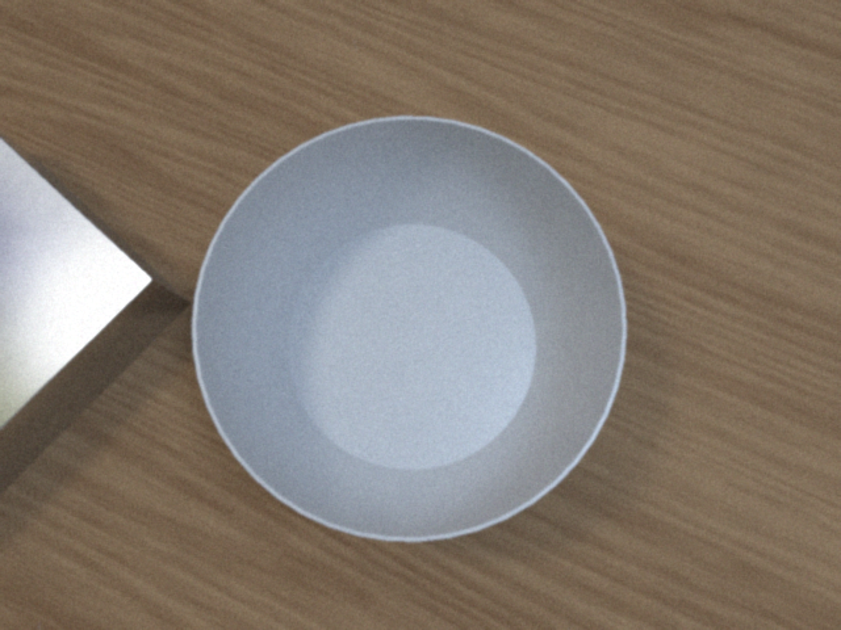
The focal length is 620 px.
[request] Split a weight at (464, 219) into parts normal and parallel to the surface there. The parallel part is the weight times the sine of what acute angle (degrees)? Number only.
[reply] 55
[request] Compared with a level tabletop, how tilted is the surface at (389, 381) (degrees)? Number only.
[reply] 0
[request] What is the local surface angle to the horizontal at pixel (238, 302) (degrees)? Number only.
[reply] 74
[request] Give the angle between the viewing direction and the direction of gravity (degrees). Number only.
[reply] 12
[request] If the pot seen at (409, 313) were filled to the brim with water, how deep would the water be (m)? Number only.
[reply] 0.074
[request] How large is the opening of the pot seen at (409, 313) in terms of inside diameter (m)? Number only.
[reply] 0.181
